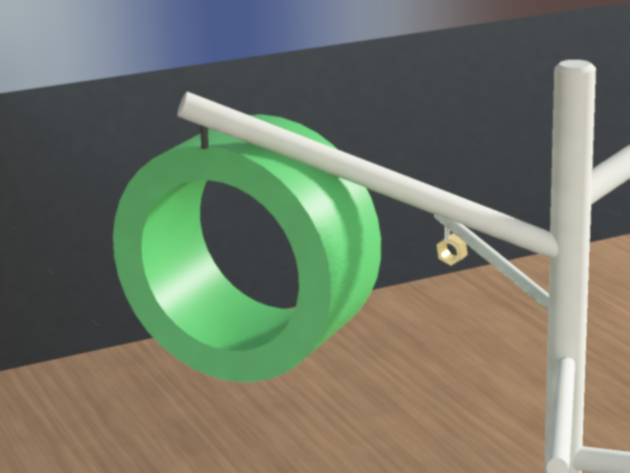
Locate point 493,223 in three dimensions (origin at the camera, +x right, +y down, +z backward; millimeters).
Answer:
(75, -6, -640)

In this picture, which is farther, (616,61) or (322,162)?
(616,61)

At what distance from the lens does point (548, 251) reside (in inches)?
25.52

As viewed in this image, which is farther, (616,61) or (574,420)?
(616,61)

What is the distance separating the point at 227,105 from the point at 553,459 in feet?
14.245

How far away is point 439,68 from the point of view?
5.175 metres

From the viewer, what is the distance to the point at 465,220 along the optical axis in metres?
0.638

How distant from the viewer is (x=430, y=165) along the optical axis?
13.766ft

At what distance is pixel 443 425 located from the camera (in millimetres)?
1115

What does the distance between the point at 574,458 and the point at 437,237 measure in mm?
2994

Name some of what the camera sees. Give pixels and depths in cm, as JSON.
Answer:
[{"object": "nut", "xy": [444, 252], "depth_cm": 75.9}]

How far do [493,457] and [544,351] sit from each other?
18.2 centimetres

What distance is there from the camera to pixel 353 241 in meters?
0.627

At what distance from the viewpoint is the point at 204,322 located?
66.4cm

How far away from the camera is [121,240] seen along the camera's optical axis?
2.141 ft

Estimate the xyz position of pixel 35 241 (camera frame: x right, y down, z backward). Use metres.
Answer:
(-0.686, 0.013, -3.729)

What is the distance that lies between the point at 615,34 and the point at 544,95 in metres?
0.861

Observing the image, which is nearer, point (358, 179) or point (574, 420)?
point (358, 179)
